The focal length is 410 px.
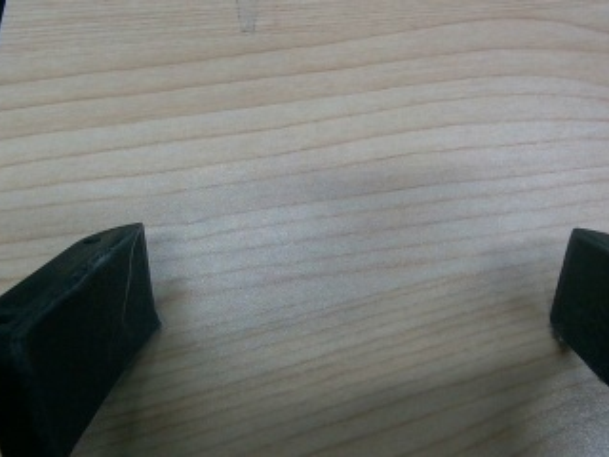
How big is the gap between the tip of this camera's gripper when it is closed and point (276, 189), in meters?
0.027

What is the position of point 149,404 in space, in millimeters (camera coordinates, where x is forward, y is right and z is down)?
(92, -34, 39)

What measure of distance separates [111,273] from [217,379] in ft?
0.120

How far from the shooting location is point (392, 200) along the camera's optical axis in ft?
0.364

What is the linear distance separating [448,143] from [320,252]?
0.050 meters

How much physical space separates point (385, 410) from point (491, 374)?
26 mm

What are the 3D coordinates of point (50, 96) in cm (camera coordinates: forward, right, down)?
(12.9, -7.9, -4.1)

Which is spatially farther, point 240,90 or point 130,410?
point 240,90

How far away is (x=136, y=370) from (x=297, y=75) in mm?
95

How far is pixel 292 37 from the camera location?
5.38 inches

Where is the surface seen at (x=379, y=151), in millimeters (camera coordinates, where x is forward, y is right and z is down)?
(117, 22, -22)

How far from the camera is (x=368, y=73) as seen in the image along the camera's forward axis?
130mm

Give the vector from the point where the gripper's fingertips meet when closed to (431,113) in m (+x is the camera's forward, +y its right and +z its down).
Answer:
(0.009, 0.026, -0.042)

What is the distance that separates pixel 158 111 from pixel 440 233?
89 millimetres

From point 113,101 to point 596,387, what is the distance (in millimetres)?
149

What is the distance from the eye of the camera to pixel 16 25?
0.142 m

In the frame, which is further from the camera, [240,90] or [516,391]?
[240,90]

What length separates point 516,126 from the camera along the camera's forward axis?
120 mm

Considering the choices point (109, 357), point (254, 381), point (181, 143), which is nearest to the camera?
point (109, 357)

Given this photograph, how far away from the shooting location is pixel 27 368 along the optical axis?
0.056 m

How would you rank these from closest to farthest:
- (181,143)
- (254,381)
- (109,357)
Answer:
(109,357) → (254,381) → (181,143)

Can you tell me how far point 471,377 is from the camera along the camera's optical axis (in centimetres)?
9.2

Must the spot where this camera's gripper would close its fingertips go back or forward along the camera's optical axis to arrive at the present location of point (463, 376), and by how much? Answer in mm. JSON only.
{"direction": "back", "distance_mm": 21}

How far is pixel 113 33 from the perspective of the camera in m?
0.140

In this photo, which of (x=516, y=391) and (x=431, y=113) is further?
(x=431, y=113)

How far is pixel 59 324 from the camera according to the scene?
6.1 cm

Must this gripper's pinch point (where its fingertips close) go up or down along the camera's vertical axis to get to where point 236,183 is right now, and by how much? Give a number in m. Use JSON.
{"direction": "up", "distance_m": 0.020}
